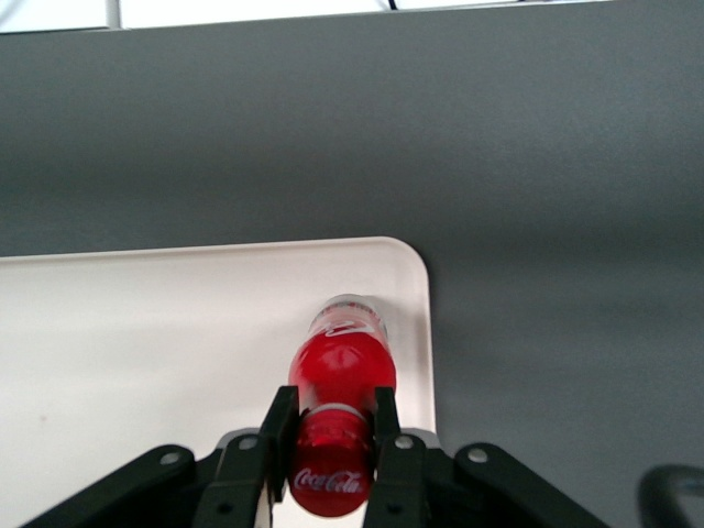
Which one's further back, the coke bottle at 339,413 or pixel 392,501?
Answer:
the coke bottle at 339,413
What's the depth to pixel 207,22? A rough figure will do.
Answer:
about 342 millimetres
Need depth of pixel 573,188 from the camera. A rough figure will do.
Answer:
about 325 millimetres
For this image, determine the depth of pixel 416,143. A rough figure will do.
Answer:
about 327 millimetres
